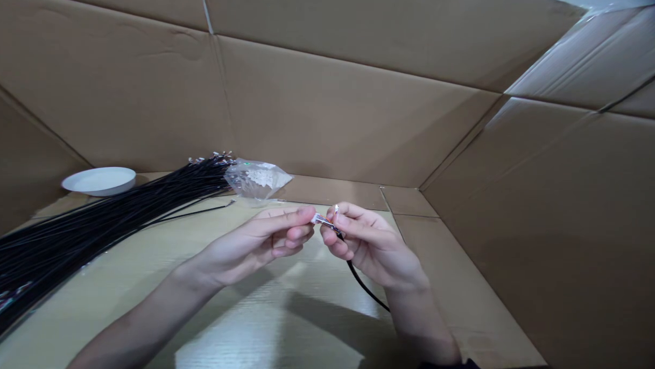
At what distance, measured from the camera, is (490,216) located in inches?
17.40

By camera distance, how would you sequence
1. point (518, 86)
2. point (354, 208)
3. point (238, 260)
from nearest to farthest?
point (238, 260) < point (354, 208) < point (518, 86)

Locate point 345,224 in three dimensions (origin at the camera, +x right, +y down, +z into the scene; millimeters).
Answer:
(16, 47, 153)

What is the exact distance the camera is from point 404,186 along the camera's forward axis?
73.0 cm

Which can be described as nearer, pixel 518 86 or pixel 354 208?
pixel 354 208

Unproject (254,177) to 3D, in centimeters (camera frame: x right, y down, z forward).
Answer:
(-24.4, -3.2, 58.0)

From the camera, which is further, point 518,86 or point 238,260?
point 518,86

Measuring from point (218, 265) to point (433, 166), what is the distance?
0.717 m

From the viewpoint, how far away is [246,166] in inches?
19.01

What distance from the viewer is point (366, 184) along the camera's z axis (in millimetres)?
688

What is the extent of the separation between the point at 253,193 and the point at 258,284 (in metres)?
0.296

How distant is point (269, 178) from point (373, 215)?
18.79 inches

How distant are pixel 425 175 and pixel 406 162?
0.122 meters

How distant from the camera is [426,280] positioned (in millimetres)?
174

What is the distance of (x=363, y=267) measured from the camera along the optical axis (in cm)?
18.5

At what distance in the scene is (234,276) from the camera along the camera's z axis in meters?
0.158

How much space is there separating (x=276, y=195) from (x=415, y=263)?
45.5cm

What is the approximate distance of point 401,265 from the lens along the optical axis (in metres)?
0.157

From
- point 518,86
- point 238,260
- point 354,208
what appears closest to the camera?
point 238,260

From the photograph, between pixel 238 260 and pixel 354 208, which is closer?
pixel 238 260

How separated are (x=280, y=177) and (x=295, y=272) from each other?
378 millimetres

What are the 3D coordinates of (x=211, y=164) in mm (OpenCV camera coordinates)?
(-351, -79, 527)

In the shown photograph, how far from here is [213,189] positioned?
1.688 feet
